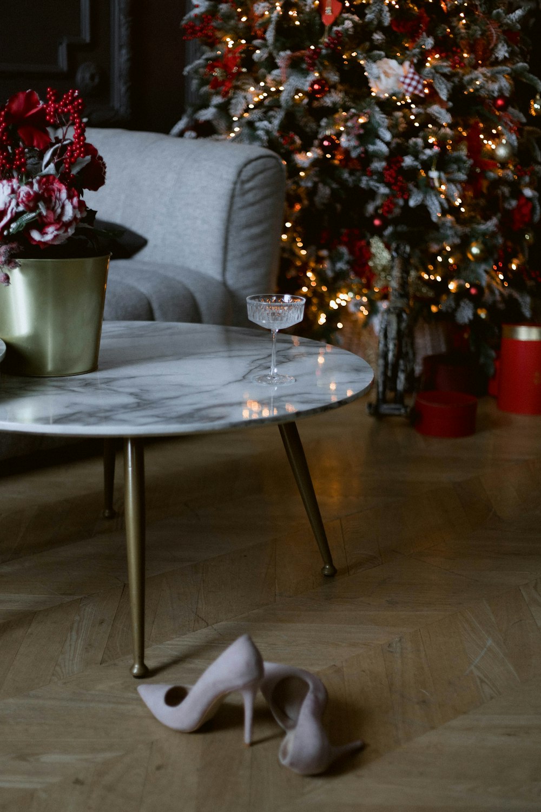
Input: will need to grip the white and pink carnation located at <51, 209>, how wide is it
Give it in m. Answer in JSON.
Output: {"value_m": 0.13}
Input: What's the distance from my viewpoint to the pointed toe pump located at <210, 689> in m? Answer in JSON.
Output: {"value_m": 2.44}
Input: Which is nearer to us in this shot, the white and pink carnation located at <51, 209> or the armchair seat cushion? Answer in JSON.
Output: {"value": "white and pink carnation"}
